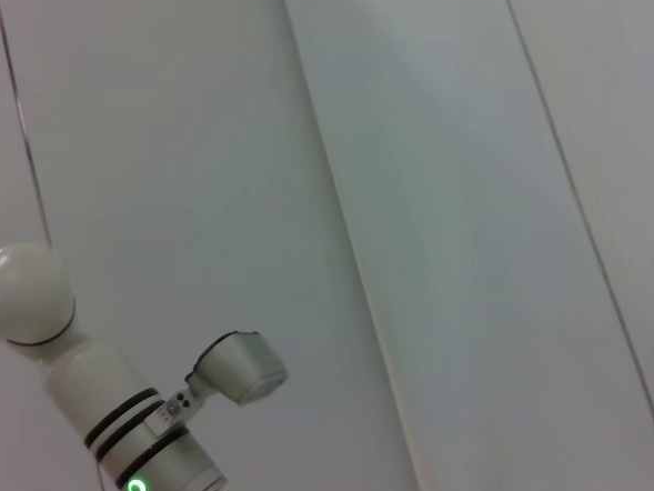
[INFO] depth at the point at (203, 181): 0.921 m
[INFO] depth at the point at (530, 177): 0.715 m
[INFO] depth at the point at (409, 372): 0.920 m
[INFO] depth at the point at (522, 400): 0.763 m
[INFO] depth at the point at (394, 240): 0.905 m
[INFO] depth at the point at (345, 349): 0.956 m
